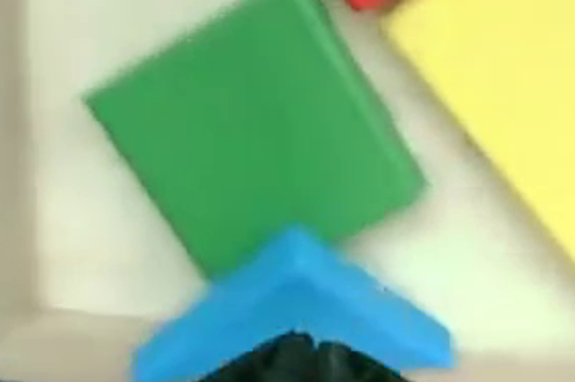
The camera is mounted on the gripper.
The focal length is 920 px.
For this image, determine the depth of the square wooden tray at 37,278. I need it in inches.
5.6 in
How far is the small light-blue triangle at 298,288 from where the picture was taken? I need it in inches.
5.0 in
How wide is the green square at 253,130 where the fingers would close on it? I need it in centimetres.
3.4 cm
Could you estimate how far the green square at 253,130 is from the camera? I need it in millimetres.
126 mm
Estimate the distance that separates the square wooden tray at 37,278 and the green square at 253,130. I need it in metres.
0.045 m
